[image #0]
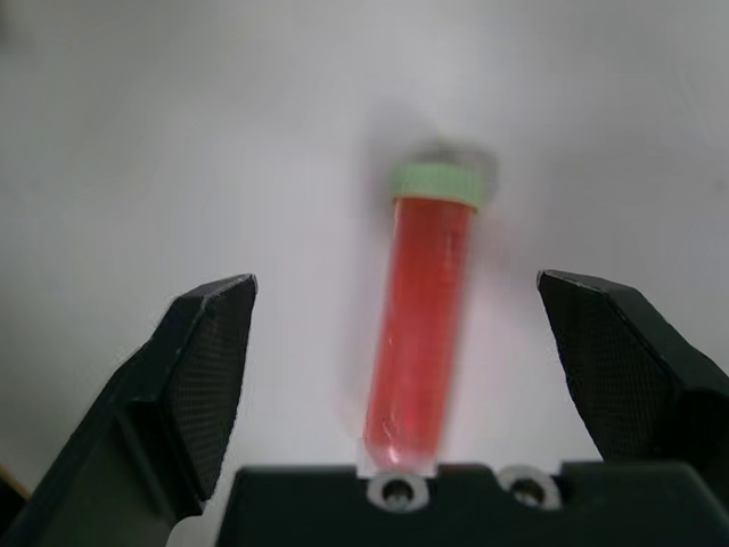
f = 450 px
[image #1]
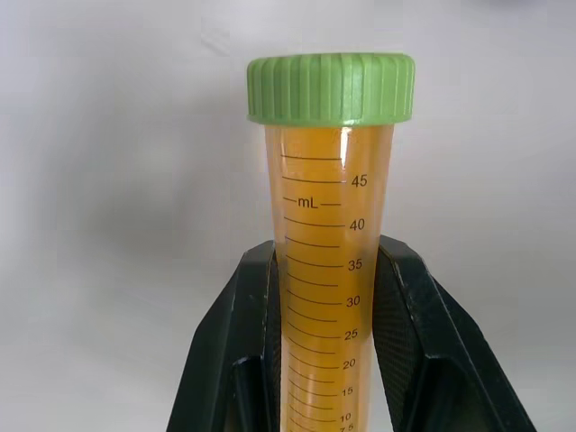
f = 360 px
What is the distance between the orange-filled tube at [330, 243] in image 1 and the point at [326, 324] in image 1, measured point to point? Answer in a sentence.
Measured in 3D, the distance from the orange-filled tube at [330, 243] in image 1 to the point at [326, 324] in image 1 is 2.1 centimeters.
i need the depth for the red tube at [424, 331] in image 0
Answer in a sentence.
The depth at the red tube at [424, 331] in image 0 is 14.9 centimeters.
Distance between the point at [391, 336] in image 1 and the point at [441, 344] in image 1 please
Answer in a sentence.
The 3D distance between the point at [391, 336] in image 1 and the point at [441, 344] in image 1 comes to 1.5 centimeters.
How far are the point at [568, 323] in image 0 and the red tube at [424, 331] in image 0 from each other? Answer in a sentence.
The distance separating the point at [568, 323] in image 0 and the red tube at [424, 331] in image 0 is roughly 6.3 centimeters.
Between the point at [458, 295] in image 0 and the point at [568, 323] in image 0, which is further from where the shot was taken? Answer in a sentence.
When the point at [568, 323] in image 0 and the point at [458, 295] in image 0 are compared by camera distance, the farther is the point at [458, 295] in image 0.
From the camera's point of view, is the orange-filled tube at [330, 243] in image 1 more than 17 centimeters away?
No
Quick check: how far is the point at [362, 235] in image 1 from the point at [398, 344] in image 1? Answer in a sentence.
Measured in 3D, the distance from the point at [362, 235] in image 1 to the point at [398, 344] in image 1 is 2.3 centimeters.
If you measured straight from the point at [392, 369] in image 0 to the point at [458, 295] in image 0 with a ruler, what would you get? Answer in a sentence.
distance from the point at [392, 369] in image 0 to the point at [458, 295] in image 0 is roughly 3.3 centimeters
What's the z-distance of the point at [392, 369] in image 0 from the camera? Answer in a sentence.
Looking through the camera, the point at [392, 369] in image 0 is about 15.2 centimeters away.
